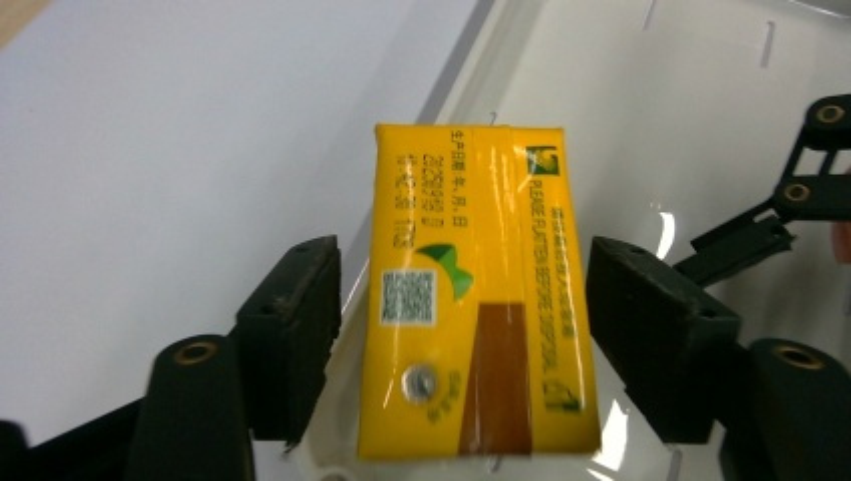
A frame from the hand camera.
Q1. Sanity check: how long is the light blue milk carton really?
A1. not visible

